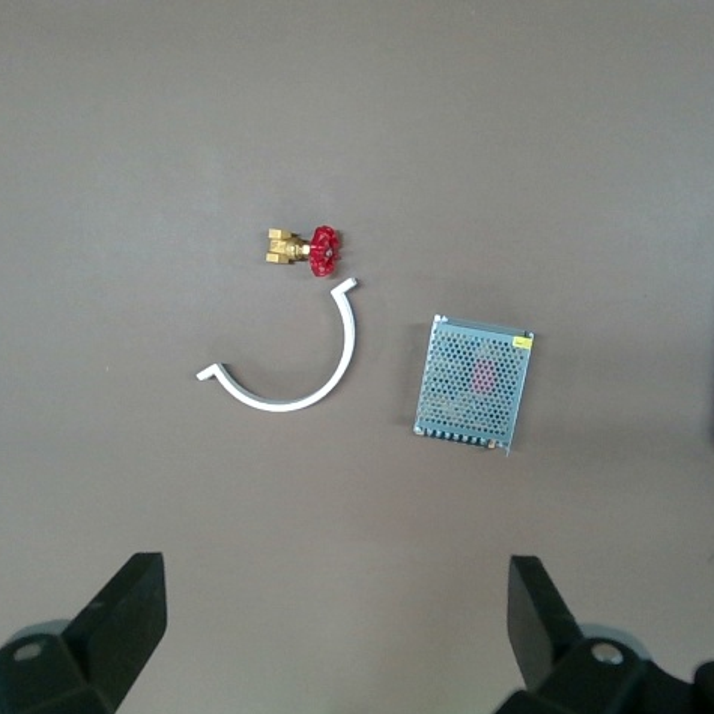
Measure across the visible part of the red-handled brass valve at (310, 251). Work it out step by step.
Real size ~ 7.2 cm
Opposite edges: (269, 251), (338, 251)
Size in the image = 338 - 269 = 69 px
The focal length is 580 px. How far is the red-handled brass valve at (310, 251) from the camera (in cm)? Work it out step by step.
Distance from the camera = focal length * real size / size in the image = 580 * 7.2 / 69 = 60.5 cm
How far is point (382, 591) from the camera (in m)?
0.668
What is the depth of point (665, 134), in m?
0.579
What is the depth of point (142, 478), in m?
0.670
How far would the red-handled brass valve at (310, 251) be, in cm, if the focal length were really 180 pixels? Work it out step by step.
Distance from the camera = focal length * real size / size in the image = 180 * 7.2 / 69 = 18.8 cm
